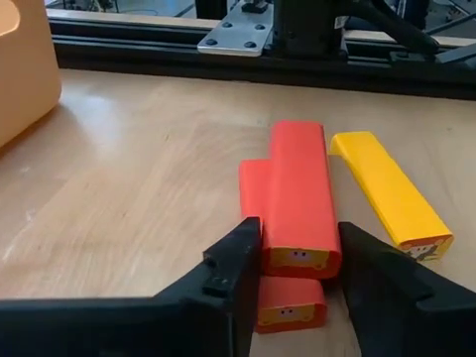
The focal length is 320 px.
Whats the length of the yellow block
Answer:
approx. 0.072 meters
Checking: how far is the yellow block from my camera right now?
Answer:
approx. 0.114 meters
